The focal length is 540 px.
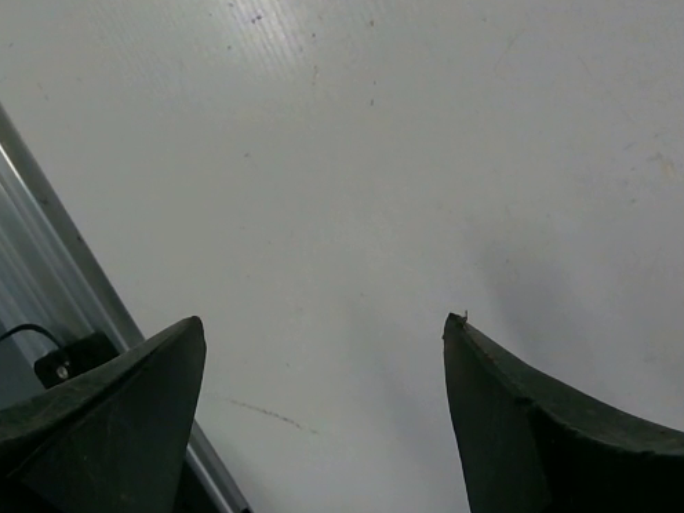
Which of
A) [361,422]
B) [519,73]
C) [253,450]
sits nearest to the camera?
[519,73]

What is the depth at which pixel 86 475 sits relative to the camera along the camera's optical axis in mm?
82

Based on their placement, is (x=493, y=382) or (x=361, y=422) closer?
(x=493, y=382)

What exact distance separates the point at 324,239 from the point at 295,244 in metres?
0.019

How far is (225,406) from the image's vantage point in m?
0.387

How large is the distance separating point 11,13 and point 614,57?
341 millimetres

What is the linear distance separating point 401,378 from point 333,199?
0.123m

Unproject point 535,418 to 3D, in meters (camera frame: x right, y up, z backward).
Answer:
(0.029, -0.024, -0.079)

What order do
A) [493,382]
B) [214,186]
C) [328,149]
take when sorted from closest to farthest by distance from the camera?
[493,382], [328,149], [214,186]

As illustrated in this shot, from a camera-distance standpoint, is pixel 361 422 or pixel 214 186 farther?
pixel 361 422

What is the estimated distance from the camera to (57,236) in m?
0.370

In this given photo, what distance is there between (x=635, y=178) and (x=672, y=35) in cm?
6.8

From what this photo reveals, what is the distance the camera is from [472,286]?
31.4 cm

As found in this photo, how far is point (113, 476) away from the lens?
0.091 metres

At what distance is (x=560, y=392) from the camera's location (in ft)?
0.304

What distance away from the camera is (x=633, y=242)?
286 mm

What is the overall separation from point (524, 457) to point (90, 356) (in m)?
0.375

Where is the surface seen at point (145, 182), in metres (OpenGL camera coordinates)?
(-0.124, 0.047, -0.341)

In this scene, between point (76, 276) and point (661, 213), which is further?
point (76, 276)

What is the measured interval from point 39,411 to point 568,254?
27.4 centimetres

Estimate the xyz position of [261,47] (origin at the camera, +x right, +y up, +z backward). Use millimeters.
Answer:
(-44, 115, -298)

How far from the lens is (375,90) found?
29.1cm

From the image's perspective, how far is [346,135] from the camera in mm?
303
